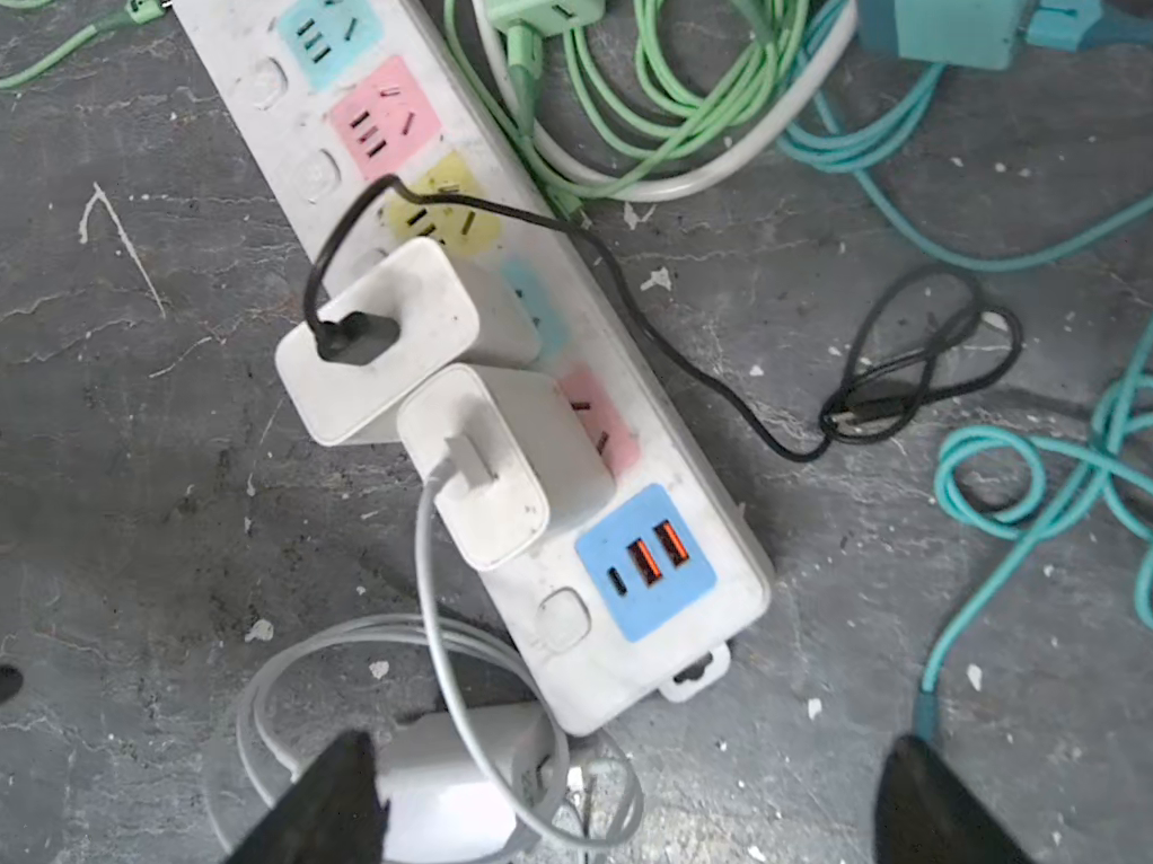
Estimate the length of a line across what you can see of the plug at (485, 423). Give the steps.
Real size ≈ 4.4 cm
Opposite edges: (453, 365), (545, 532)
Apparent size = √((545 - 453)² + (532 - 365)²) = 191 px
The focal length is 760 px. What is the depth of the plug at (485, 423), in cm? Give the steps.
Distance from the camera = focal length · real size / apparent size = 760 · 4.4 / 191 = 17.5 cm
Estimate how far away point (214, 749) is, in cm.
29.1
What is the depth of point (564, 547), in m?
0.24
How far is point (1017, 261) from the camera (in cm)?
24.1
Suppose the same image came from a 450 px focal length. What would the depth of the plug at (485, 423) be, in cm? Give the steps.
Distance from the camera = focal length · real size / apparent size = 450 · 4.4 / 191 = 10.4 cm
